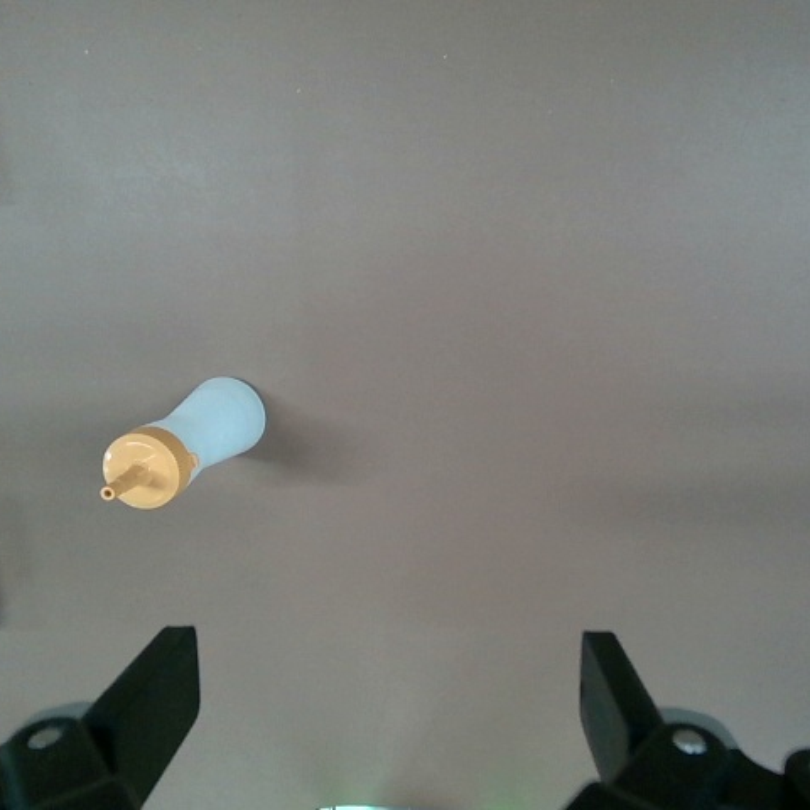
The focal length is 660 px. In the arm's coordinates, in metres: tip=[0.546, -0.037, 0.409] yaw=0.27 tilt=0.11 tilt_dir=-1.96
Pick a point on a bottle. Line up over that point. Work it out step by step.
Bottle: at (218, 422)
Going straight down, the gripper lands at: (453, 379)
Error right in the picture ≈ -0.177 m
Error up in the picture ≈ -0.020 m
Picture right, in the arm's axes = (cos(yaw), sin(yaw)) = (cos(0.27), sin(0.27)) = (0.964, 0.267)
Picture up, in the arm's axes = (-sin(yaw), cos(yaw)) = (-0.267, 0.964)
Move = error right * picture right + error up * picture up = -0.177 * (0.964, 0.267) + (-0.020) * (-0.267, 0.964) = (-0.165, -0.067) m
Goal = tip + move = (0.546, -0.037) + (-0.165, -0.067) = (0.381, -0.104) m
Length of the move = sqrt((-0.165)^2 + (-0.067)^2) = 0.178 m
Lined up before moving (within 0.02 m)? 0.178 >= 0.02, so no
